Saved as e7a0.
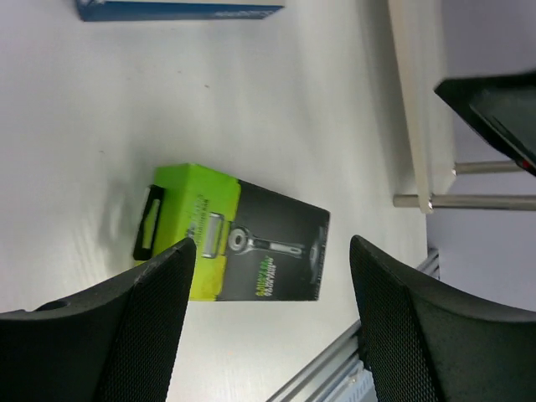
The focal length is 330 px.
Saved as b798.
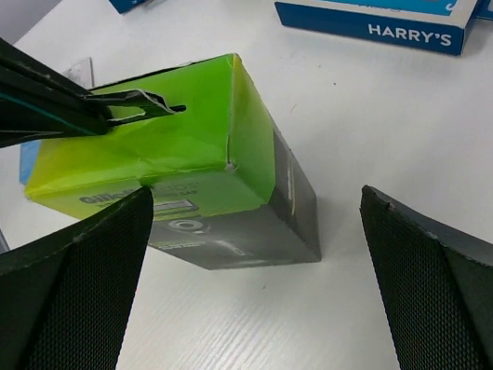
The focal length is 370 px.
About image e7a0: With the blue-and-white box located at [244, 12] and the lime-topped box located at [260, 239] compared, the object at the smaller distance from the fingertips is the lime-topped box.
